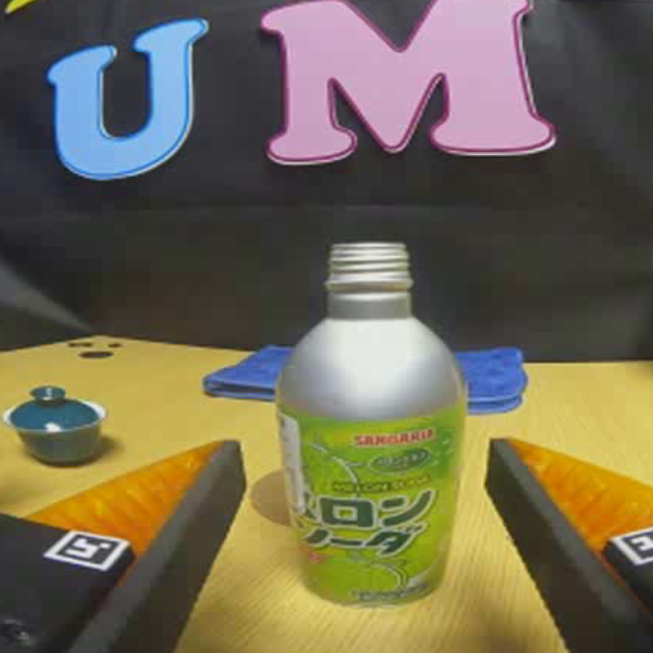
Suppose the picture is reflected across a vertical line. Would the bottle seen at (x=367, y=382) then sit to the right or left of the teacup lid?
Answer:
left
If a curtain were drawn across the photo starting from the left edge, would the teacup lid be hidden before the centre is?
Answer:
yes
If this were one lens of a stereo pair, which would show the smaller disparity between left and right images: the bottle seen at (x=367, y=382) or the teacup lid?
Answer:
the teacup lid
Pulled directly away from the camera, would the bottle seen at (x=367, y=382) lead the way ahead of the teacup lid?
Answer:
no
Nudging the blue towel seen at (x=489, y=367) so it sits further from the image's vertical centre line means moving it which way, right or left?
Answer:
right
